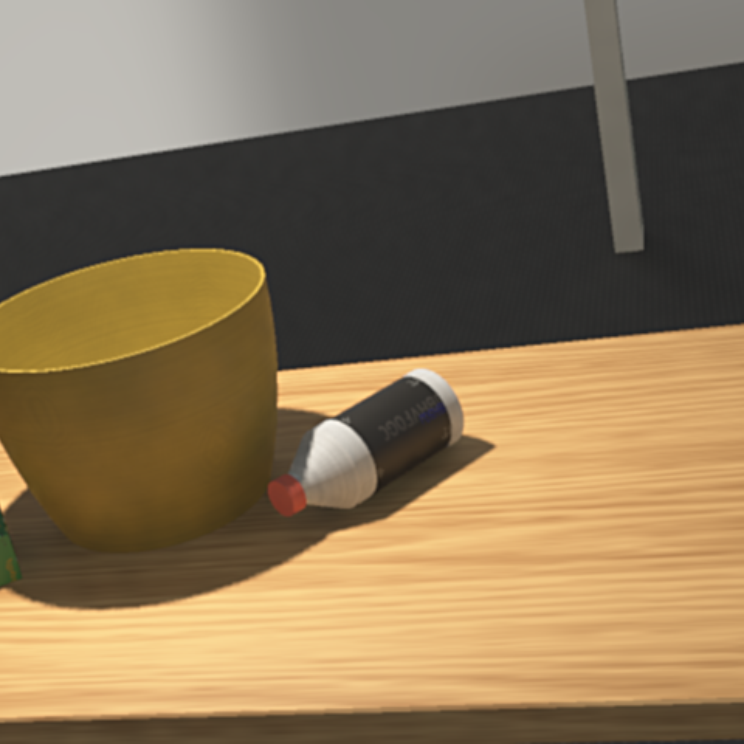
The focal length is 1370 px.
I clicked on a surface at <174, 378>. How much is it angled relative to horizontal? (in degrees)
~86 degrees
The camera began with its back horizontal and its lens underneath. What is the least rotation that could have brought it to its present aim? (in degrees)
~67 degrees
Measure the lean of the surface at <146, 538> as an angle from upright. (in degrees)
~20 degrees
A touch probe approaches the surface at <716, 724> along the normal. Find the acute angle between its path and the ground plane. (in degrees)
~0 degrees
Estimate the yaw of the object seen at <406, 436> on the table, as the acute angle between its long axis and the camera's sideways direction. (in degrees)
~44 degrees
